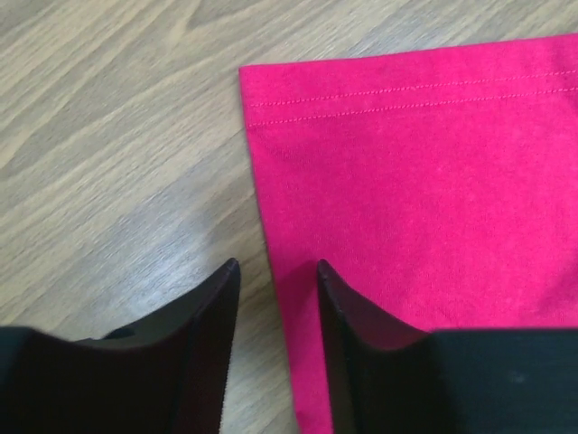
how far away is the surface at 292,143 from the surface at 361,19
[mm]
Close to 58 mm.
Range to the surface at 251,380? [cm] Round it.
16 cm or so.
